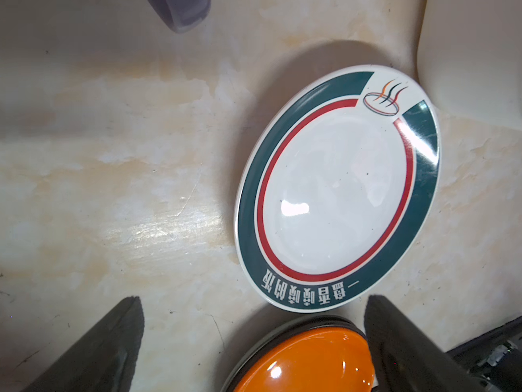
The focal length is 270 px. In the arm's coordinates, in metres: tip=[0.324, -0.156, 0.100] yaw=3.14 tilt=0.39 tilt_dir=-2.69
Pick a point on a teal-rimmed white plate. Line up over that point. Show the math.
Teal-rimmed white plate: pixel (338, 184)
Spot straight below the gripper: (199, 205)
Error right in the picture ≈ 0.110 m
Error up in the picture ≈ 0.000 m
Picture right, in the arm's axes = (cos(yaw), sin(yaw)) = (cos(3.14), sin(3.14)) = (-1.000, 0.002)
Picture up, in the arm's axes = (-sin(yaw), cos(yaw)) = (-0.002, -1.000)
Move = error right · picture right + error up · picture up = 0.110 · (-1.000, 0.002) + 0.000 · (-0.002, -1.000) = (-0.110, 0.000) m
New position = tip + move = (0.324, -0.156) + (-0.110, 0.000) = (0.214, -0.156) m
Distance to move = √((-0.110)² + 0.000²) = 0.110 m
Already lined up (within 0.02 m)? 0.110 ≥ 0.02, so no
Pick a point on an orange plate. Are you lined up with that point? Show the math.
Orange plate: pixel (315, 373)
Spot straight below the gripper: (199, 205)
Error right in the picture ≈ 0.100 m
Error up in the picture ≈ -0.179 m
Picture right, in the arm's axes = (cos(yaw), sin(yaw)) = (cos(3.14), sin(3.14)) = (-1.000, 0.002)
Picture up, in the arm's axes = (-sin(yaw), cos(yaw)) = (-0.002, -1.000)
Move = error right · picture right + error up · picture up = 0.100 · (-1.000, 0.002) + (-0.179) · (-0.002, -1.000) = (-0.100, 0.179) m
New position = tip + move = (0.324, -0.156) + (-0.100, 0.179) = (0.224, 0.023) m
Distance to move = √((-0.100)² + 0.179²) = 0.205 m
Lined up (within 0.02 m)? 0.205 ≥ 0.02, so no
